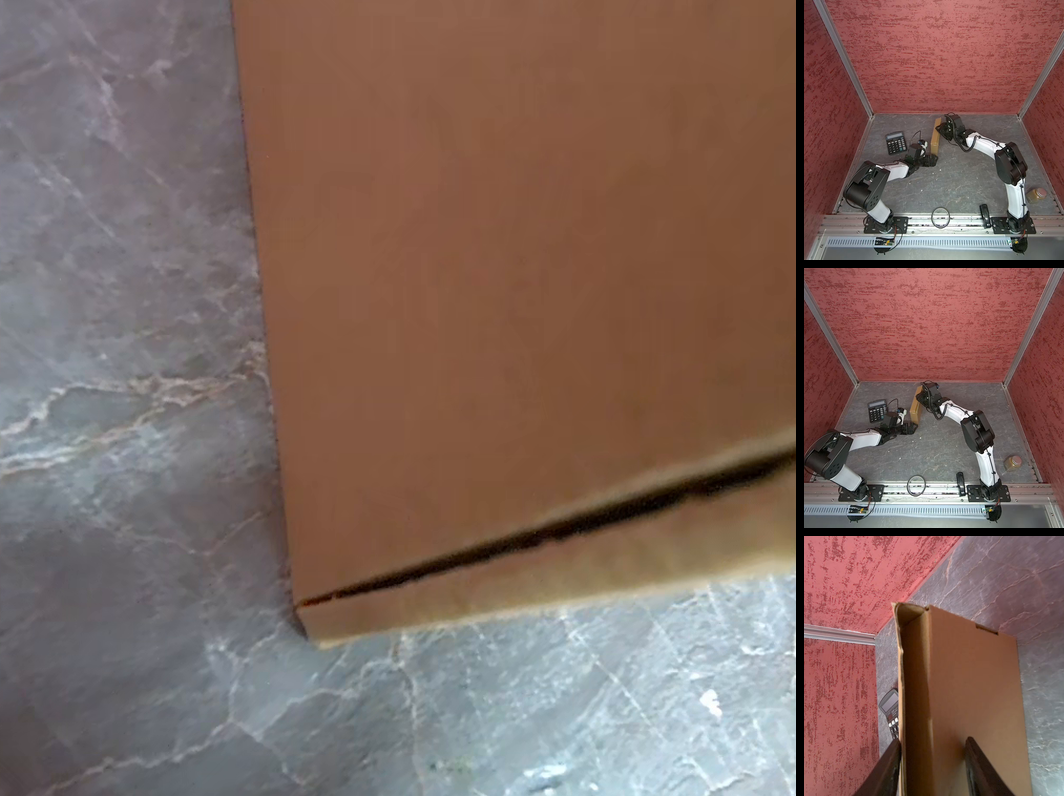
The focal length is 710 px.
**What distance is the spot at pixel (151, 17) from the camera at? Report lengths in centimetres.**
15.6cm.

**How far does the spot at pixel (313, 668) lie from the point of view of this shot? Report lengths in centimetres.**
12.8cm.

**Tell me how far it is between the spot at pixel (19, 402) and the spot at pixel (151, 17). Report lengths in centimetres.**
8.3cm.

